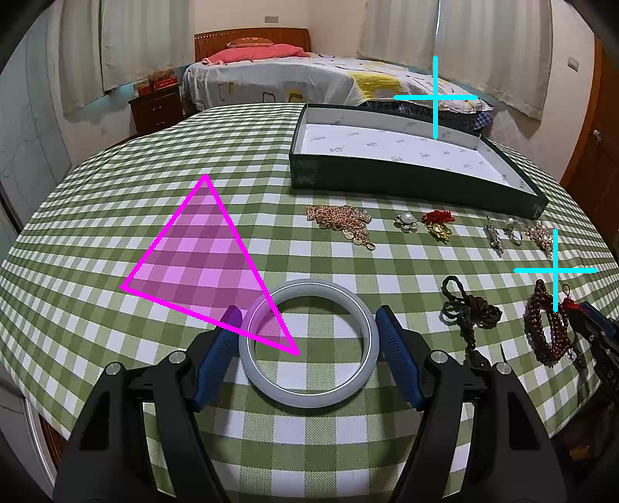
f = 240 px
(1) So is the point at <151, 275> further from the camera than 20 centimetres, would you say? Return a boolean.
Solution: False
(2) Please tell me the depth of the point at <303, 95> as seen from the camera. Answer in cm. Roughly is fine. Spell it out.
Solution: Sixty-five centimetres
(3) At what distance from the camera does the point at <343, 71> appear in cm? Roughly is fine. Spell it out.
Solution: Fifty-two centimetres
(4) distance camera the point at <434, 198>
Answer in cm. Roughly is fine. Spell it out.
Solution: Twenty-one centimetres
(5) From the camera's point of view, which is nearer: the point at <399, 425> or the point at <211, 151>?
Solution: The point at <399, 425>
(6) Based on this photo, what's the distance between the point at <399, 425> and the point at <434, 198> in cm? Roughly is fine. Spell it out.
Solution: Twenty centimetres
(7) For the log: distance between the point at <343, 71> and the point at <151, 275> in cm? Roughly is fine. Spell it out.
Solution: Sixty-seven centimetres
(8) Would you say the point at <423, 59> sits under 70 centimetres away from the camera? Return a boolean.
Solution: False
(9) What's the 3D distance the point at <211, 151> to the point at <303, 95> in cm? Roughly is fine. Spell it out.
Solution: Fifty-three centimetres
